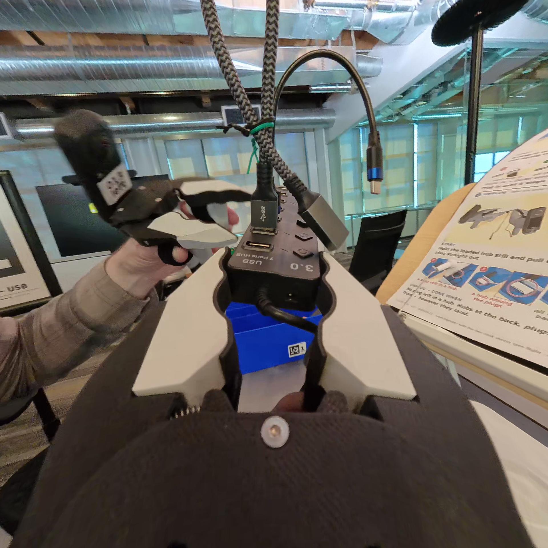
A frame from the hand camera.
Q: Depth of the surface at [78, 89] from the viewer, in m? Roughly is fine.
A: I'd estimate 2.6 m.
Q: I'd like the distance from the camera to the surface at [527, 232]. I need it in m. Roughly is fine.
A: Approximately 0.2 m.
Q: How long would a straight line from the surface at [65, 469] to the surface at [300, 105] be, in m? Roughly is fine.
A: About 5.7 m.
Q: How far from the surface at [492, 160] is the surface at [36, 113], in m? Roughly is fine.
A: Straight line: 8.3 m.
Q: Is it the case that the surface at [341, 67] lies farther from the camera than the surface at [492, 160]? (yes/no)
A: No
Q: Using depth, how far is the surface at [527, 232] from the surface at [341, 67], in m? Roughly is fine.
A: ~3.8 m
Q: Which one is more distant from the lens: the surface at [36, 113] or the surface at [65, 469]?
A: Looks like the surface at [36, 113].
